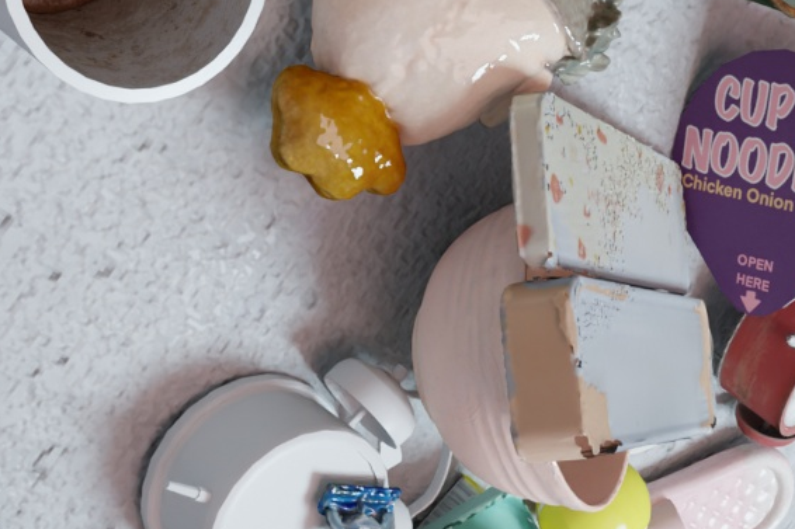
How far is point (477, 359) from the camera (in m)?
0.576
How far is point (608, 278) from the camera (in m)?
0.571
